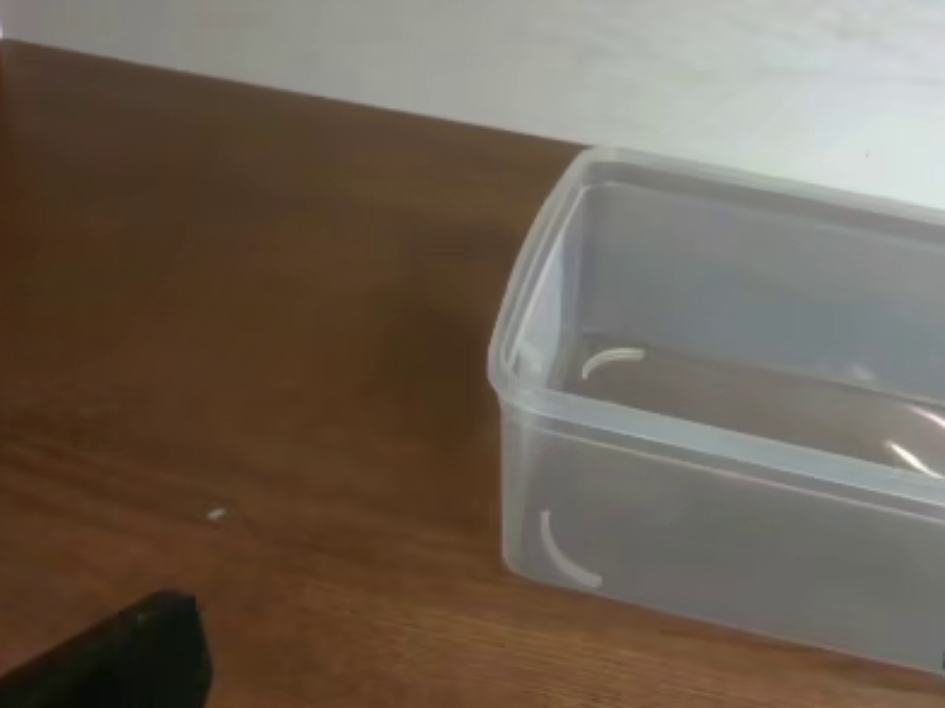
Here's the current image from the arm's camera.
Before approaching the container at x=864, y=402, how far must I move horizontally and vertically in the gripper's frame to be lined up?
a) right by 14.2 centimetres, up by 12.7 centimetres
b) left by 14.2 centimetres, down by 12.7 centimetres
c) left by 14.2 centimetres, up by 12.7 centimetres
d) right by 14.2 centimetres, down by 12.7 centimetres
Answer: d) right by 14.2 centimetres, down by 12.7 centimetres
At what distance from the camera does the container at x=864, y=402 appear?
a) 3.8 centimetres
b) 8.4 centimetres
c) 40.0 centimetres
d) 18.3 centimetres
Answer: c) 40.0 centimetres
